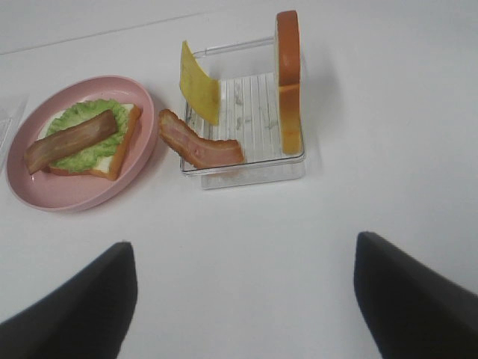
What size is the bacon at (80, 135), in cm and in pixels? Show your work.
Physical size ≈ 12.6 cm
Edges: (24, 162), (114, 119)
Size in the image = √((114 − 24)² + (162 − 119)²) = 100 px
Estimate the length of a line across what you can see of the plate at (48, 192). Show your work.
Physical size ≈ 19.8 cm
Edges: (8, 183), (153, 110)
Size in the image = √((153 − 8)² + (183 − 110)²) = 162 px
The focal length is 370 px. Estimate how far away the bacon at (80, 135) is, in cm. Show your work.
Distance from the camera = focal length × physical size / size in the image = 370 × 12.6 / 100 = 46.6 cm
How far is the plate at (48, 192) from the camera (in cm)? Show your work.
Distance from the camera = focal length × physical size / size in the image = 370 × 19.8 / 162 = 45.2 cm
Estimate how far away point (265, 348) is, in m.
0.33
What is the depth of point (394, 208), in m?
0.37
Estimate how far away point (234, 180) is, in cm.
41.2
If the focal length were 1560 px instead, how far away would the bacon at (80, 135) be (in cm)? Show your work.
Distance from the camera = focal length × physical size / size in the image = 1560 × 12.6 / 100 = 196.6 cm
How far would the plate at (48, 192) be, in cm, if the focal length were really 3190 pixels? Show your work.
Distance from the camera = focal length × physical size / size in the image = 3190 × 19.8 / 162 = 389.9 cm
